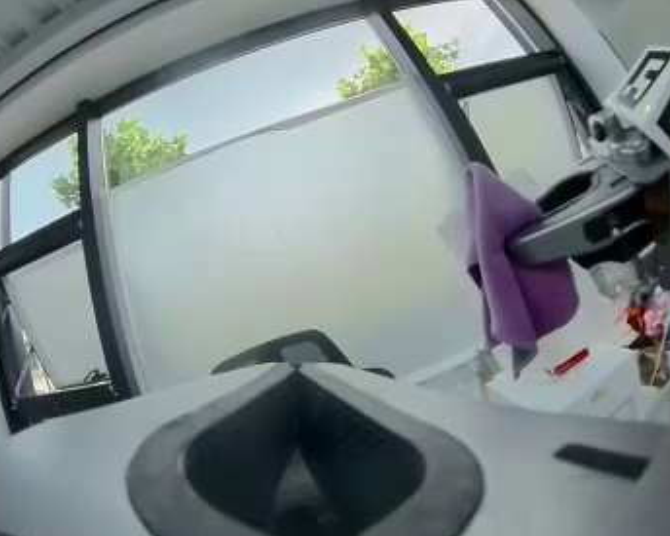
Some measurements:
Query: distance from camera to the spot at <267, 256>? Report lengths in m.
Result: 1.168 m
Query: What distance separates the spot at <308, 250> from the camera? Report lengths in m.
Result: 1.174 m
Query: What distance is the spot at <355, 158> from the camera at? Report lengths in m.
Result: 1.184 m
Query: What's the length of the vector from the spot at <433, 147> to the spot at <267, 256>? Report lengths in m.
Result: 0.849 m
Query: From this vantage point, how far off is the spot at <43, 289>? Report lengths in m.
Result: 1.154 m
